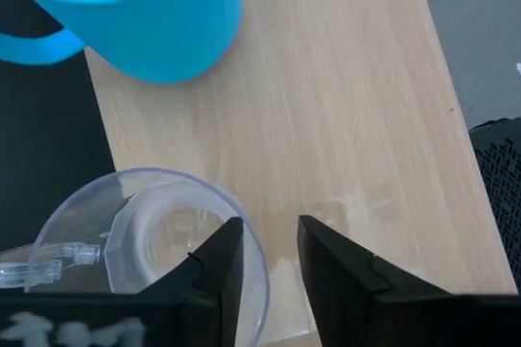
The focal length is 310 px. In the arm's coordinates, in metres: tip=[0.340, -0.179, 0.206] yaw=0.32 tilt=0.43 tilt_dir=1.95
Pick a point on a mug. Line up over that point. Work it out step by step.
Mug: pixel (162, 39)
Where the gripper would land: (262, 215)
Gap right in the image ≈ -0.041 m
Gap up in the image ≈ 0.073 m
Image right, in the arm's axes = (cos(yaw), sin(yaw)) = (cos(0.32), sin(0.32)) = (0.949, 0.315)
Image up, in the arm's axes = (-sin(yaw), cos(yaw)) = (-0.315, 0.949)
Move = gap right · image right + gap up · image up = -0.041 · (0.949, 0.315) + 0.073 · (-0.315, 0.949) = (-0.062, 0.056) m
Target = tip + move = (0.340, -0.179) + (-0.062, 0.056) = (0.278, -0.123) m
Length of the move = √((-0.062)² + 0.056²) = 0.084 m
Already lined up (within 0.02 m)? 0.084 ≥ 0.02, so no
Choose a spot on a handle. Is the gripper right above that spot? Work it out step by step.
Handle: pixel (41, 51)
Where the gripper would land: (262, 215)
Gap right in the image ≈ -0.107 m
Gap up in the image ≈ 0.081 m
Image right, in the arm's axes = (cos(yaw), sin(yaw)) = (cos(0.32), sin(0.32)) = (0.949, 0.315)
Image up, in the arm's axes = (-sin(yaw), cos(yaw)) = (-0.315, 0.949)
Move = gap right · image right + gap up · image up = -0.107 · (0.949, 0.315) + 0.081 · (-0.315, 0.949) = (-0.127, 0.043) m
Target = tip + move = (0.340, -0.179) + (-0.127, 0.043) = (0.213, -0.136) m
Length of the move = √((-0.127)² + 0.043²) = 0.134 m
Lined up (within 0.02 m)? 0.134 ≥ 0.02, so no
